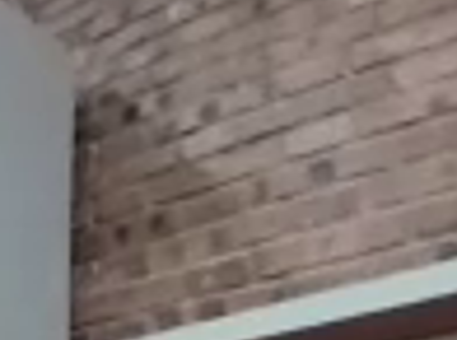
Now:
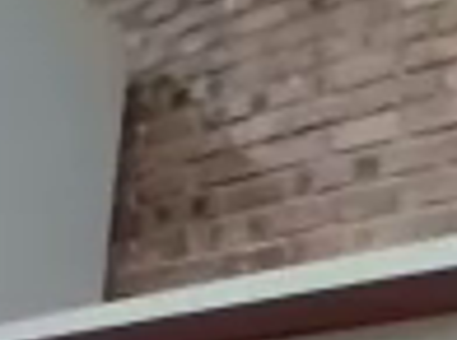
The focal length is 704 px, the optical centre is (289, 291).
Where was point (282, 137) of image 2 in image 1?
[234, 147]
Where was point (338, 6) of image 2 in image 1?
[281, 10]
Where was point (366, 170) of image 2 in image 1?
[321, 174]
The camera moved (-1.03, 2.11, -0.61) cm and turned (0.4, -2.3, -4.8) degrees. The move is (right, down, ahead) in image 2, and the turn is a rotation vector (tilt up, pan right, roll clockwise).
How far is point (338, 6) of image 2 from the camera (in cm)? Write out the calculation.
Match in image 1: (281, 10)
Lens distortion: too large to triangulate
Estimated depth ~ 115.2 cm
